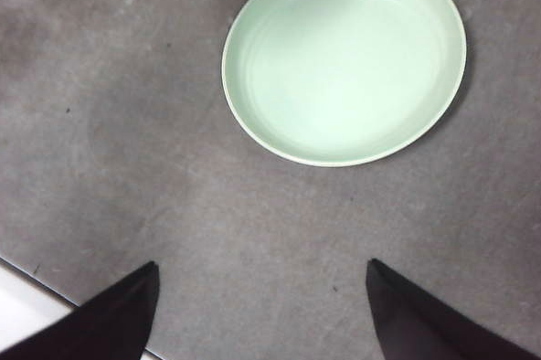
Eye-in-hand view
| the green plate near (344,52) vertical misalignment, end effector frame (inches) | 1.6 up |
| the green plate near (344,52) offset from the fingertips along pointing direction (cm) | 28.2 |
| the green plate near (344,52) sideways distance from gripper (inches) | 2.9 right |
